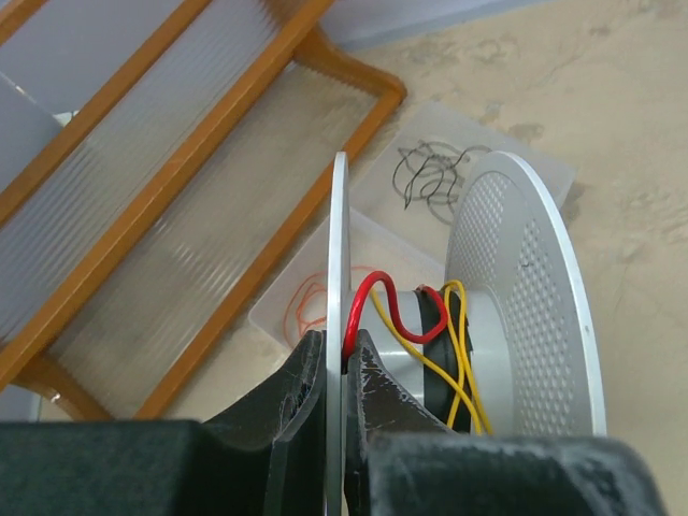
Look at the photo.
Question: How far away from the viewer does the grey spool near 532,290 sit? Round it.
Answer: It's roughly 14 cm from the lens.

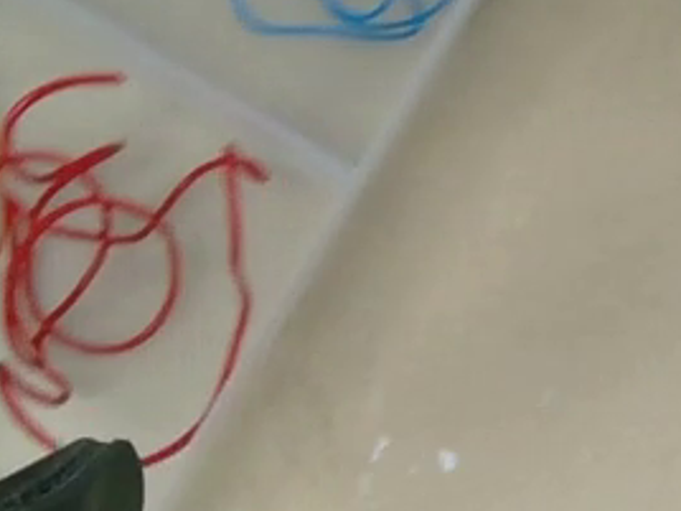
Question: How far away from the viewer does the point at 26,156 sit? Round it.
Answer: It's roughly 35 cm from the lens.

